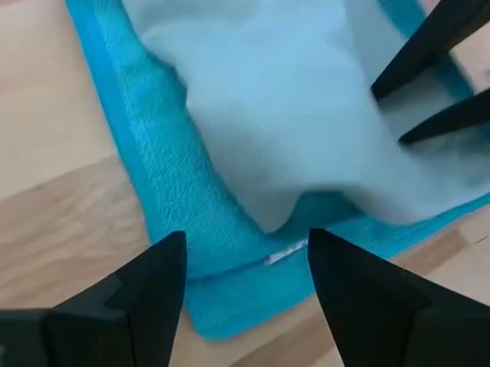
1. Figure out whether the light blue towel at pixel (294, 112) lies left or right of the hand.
right
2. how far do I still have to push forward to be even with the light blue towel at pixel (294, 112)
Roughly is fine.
approx. 30 mm
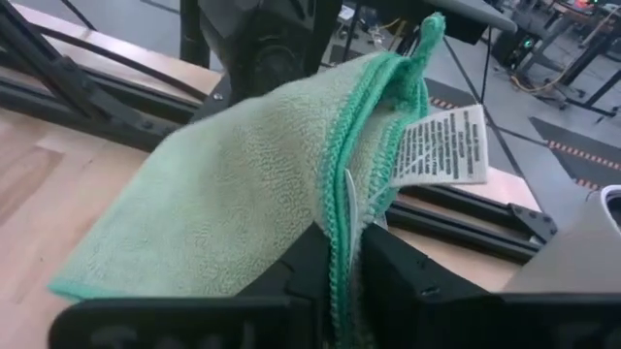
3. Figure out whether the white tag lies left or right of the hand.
right
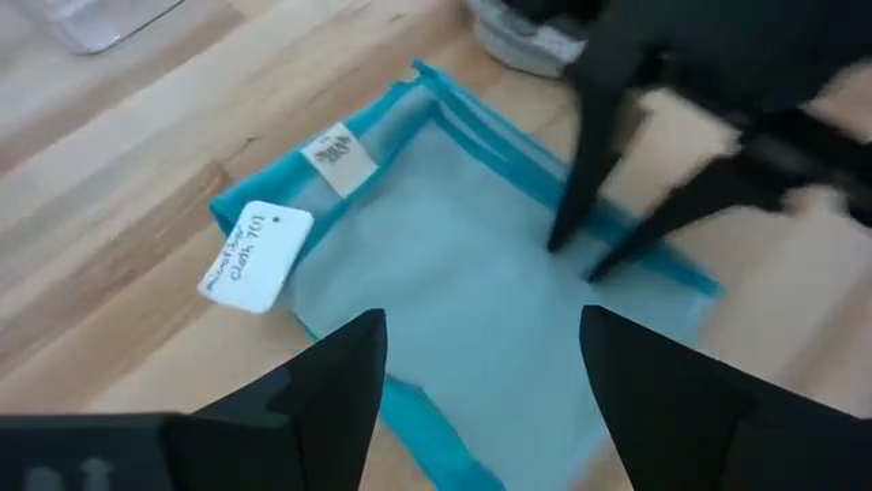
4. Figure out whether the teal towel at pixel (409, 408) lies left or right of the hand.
left
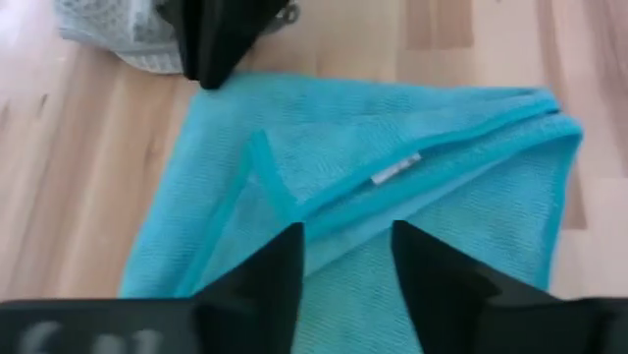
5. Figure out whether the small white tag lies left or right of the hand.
right
